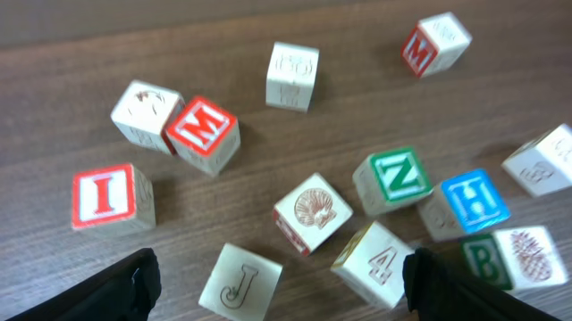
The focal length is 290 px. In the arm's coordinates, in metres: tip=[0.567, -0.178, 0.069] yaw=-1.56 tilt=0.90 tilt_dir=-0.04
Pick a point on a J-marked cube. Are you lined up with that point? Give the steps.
J-marked cube: at (237, 294)
Spot straight below the gripper: (278, 273)
Offset right in the image ≈ -0.018 m
Offset up in the image ≈ -0.010 m
Image right, in the arm's axes = (cos(yaw), sin(yaw)) = (cos(-1.56), sin(-1.56)) = (0.011, -1.000)
Image up, in the arm's axes = (-sin(yaw), cos(yaw)) = (1.000, 0.011)
Move = offset right × image right + offset up × image up = -0.018 × (0.011, -1.000) + (-0.010) × (1.000, 0.011) = (-0.010, 0.018) m
Target = tip + move = (0.567, -0.178) + (-0.010, 0.018) = (0.557, -0.160) m
Length of the move = √((-0.010)² + 0.018²) = 0.021 m
Lined up (within 0.02 m)? 0.021 ≥ 0.02, so no
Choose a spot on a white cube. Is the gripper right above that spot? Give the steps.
White cube: at (292, 69)
Spot straight below the gripper: (278, 273)
Offset right in the image ≈ 0.006 m
Offset up in the image ≈ 0.120 m
Image right, in the arm's axes = (cos(yaw), sin(yaw)) = (cos(-1.56), sin(-1.56)) = (0.011, -1.000)
Image up, in the arm's axes = (-sin(yaw), cos(yaw)) = (1.000, 0.011)
Move = offset right × image right + offset up × image up = 0.006 × (0.011, -1.000) + 0.120 × (1.000, 0.011) = (0.120, -0.005) m
Target = tip + move = (0.567, -0.178) + (0.120, -0.005) = (0.687, -0.183) m
Length of the move = √(0.120² + (-0.005)²) = 0.120 m
Lined up (within 0.02 m)? 0.120 ≥ 0.02, so no
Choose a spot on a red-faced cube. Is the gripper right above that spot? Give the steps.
Red-faced cube: at (203, 133)
Spot straight below the gripper: (278, 273)
Offset right in the image ≈ -0.043 m
Offset up in the image ≈ 0.072 m
Image right, in the arm's axes = (cos(yaw), sin(yaw)) = (cos(-1.56), sin(-1.56)) = (0.011, -1.000)
Image up, in the arm's axes = (-sin(yaw), cos(yaw)) = (1.000, 0.011)
Move = offset right × image right + offset up × image up = -0.043 × (0.011, -1.000) + 0.072 × (1.000, 0.011) = (0.072, 0.044) m
Target = tip + move = (0.567, -0.178) + (0.072, 0.044) = (0.639, -0.134) m
Length of the move = √(0.072² + 0.044²) = 0.084 m
Lined up (within 0.02 m)? 0.084 ≥ 0.02, so no
